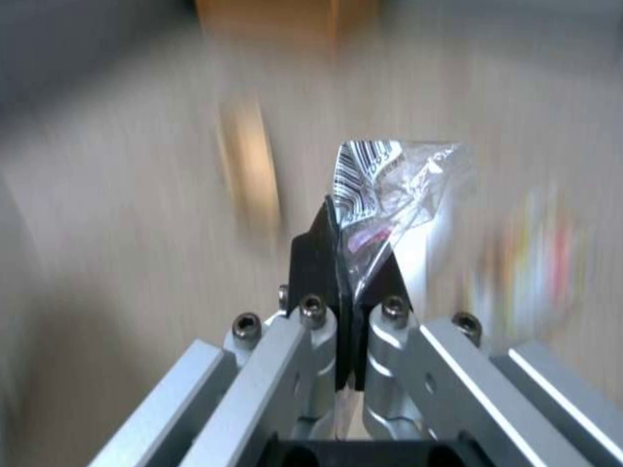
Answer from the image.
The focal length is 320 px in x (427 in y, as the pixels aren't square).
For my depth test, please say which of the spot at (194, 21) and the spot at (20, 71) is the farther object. the spot at (194, 21)
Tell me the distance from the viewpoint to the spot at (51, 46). 594 mm
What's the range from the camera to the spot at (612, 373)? 325 mm
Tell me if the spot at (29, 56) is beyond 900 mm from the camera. no
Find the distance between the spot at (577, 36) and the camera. 710 mm
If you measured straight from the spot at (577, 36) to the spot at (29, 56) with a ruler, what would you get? 1104 mm
